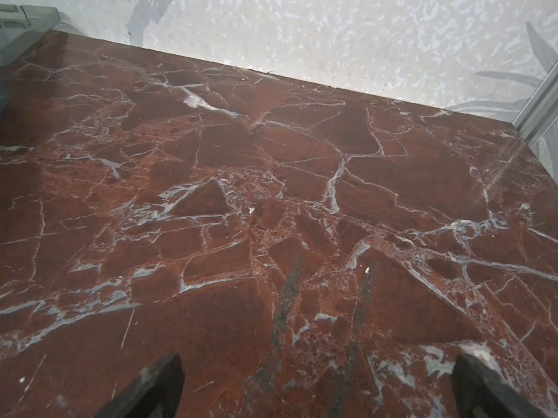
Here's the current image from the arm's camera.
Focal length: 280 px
The estimated depth of pixel x=527, y=50 from the camera is 34.2 centimeters.
The depth of pixel x=203, y=349 is 16.5 centimeters.
Seen from the camera, pixel x=503, y=112 lies at a depth of 40.0 centimeters.
The z-distance from the camera to pixel x=7, y=184 is 23.4 centimeters.
